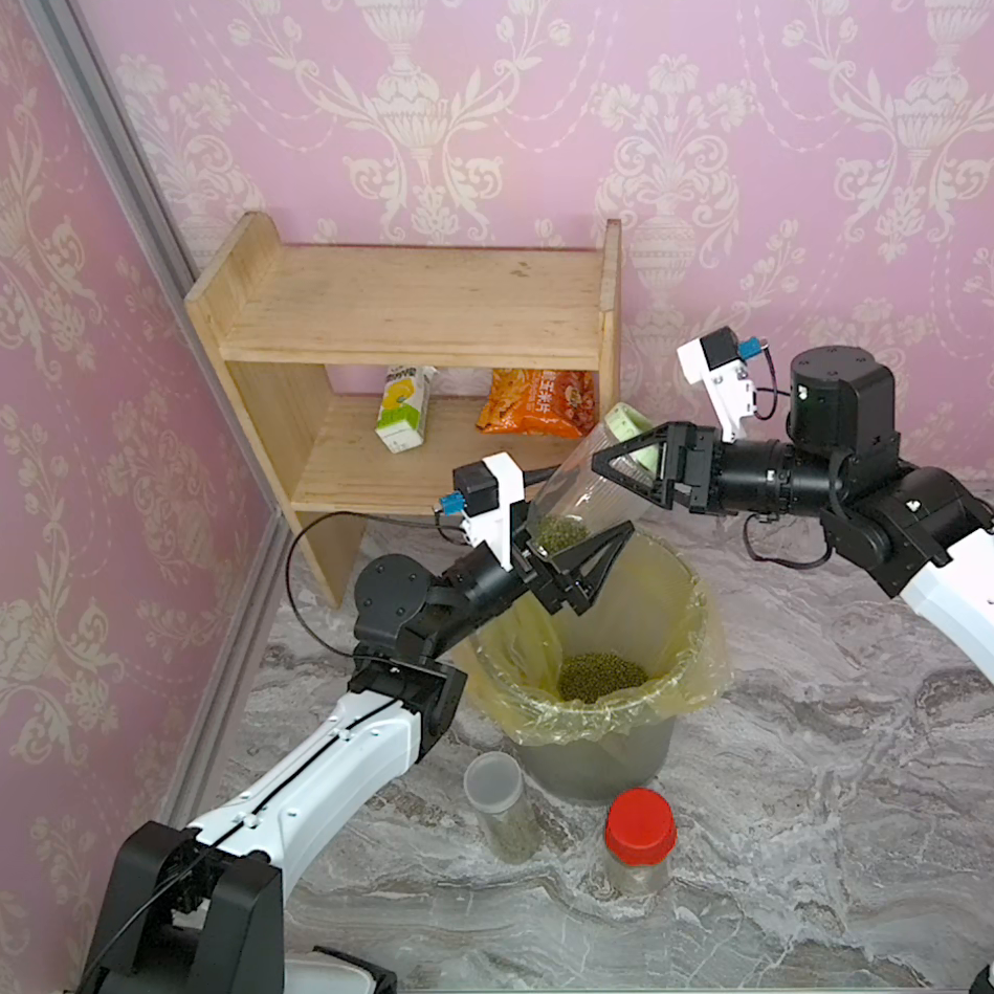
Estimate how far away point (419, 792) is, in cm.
92.0
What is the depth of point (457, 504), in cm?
58.8
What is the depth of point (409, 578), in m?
0.58
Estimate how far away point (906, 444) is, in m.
1.21
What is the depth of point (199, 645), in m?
1.05
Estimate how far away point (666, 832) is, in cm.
75.7
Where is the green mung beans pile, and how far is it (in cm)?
(582, 678), 97.2 cm
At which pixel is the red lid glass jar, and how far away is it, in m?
(641, 826), 0.761 m
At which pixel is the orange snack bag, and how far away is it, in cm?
(515, 401), 97.2 cm
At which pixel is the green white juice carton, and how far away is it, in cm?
(405, 391), 97.1 cm
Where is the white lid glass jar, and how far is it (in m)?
(493, 781), 0.742 m
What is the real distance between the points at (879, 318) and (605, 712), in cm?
67.6
